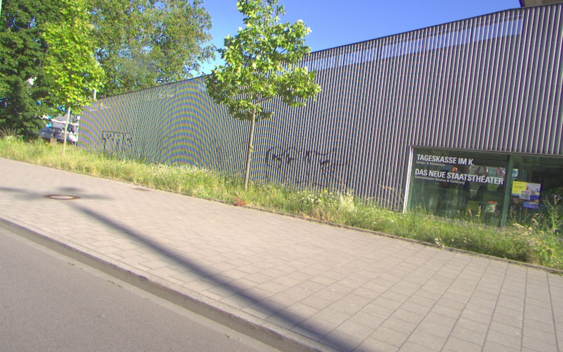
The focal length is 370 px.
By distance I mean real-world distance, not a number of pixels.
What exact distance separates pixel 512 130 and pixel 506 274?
27.3 ft

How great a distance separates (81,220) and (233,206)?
4209mm

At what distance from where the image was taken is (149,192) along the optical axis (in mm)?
11862

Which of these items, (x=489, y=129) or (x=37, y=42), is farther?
(x=37, y=42)

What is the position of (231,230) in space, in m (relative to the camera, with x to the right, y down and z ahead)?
(-0.96, 1.02, 7.43)

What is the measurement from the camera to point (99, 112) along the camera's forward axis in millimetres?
31241

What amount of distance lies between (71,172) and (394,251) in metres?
13.8

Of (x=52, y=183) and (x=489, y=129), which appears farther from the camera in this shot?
(x=489, y=129)

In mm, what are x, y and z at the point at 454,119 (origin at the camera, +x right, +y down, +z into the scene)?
(6517, -2039, 13755)

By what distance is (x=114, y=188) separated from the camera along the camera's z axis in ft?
39.6

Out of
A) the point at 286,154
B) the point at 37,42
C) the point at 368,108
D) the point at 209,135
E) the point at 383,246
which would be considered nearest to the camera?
the point at 383,246

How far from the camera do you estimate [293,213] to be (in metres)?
10.2

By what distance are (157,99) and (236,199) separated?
59.0 ft

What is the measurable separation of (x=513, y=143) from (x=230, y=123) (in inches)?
558

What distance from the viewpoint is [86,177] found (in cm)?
1443

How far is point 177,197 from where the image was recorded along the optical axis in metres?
11.4

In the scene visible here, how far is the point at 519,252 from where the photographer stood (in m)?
7.32

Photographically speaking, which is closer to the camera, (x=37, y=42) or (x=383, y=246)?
(x=383, y=246)

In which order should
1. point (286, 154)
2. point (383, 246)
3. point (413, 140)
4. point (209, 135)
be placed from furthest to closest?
point (209, 135) > point (286, 154) > point (413, 140) > point (383, 246)

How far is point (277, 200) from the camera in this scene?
1165 cm

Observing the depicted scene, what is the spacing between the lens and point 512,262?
6.79 metres

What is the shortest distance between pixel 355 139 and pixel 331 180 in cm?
209

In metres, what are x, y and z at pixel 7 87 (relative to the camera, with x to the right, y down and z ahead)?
(-19.04, -5.94, 27.24)
